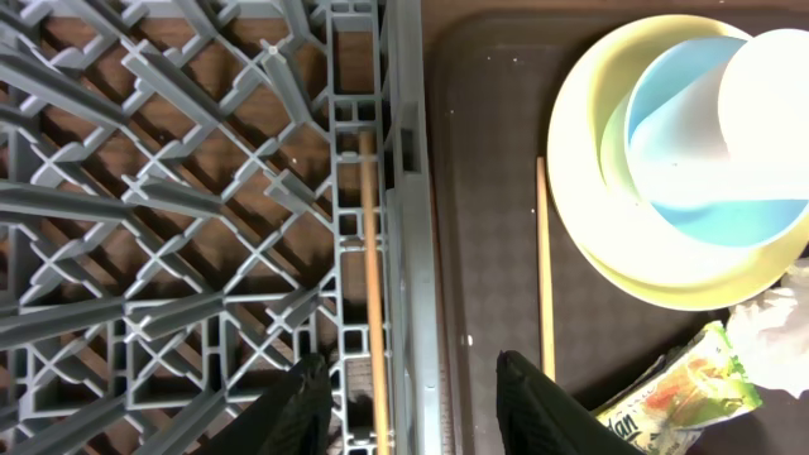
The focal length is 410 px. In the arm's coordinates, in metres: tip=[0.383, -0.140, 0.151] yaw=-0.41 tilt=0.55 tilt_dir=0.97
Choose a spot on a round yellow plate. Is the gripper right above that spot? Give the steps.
Round yellow plate: pixel (684, 273)
Spot straight below the gripper: (377, 310)
Offset right in the picture ≈ 0.196 m
Offset up in the picture ≈ 0.020 m
Picture right, in the arm's axes = (cos(yaw), sin(yaw)) = (cos(-0.41), sin(-0.41)) = (0.917, -0.399)
Picture up, in the arm's axes = (-sin(yaw), cos(yaw)) = (0.399, 0.917)
Move = offset right * picture right + offset up * picture up = 0.196 * (0.917, -0.399) + 0.020 * (0.399, 0.917) = (0.188, -0.060) m
Target = tip + move = (0.383, -0.140) + (0.188, -0.060) = (0.571, -0.200) m
Length of the move = sqrt(0.188^2 + (-0.060)^2) = 0.197 m
Lined up (within 0.02 m)? 0.197 >= 0.02, so no
